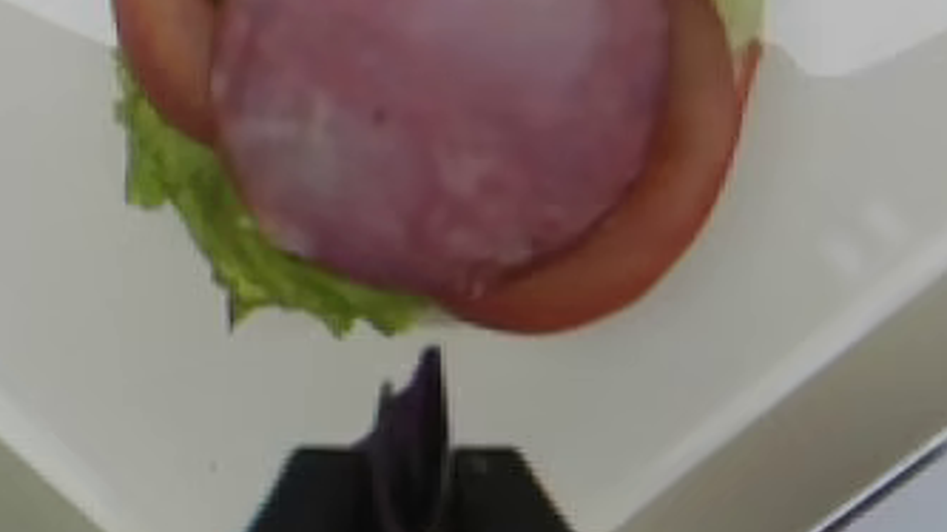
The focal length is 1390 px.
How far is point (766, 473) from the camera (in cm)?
23.3
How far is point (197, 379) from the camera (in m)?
0.240
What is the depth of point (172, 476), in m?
0.246
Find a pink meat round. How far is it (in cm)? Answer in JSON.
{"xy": [442, 52], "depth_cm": 18.1}
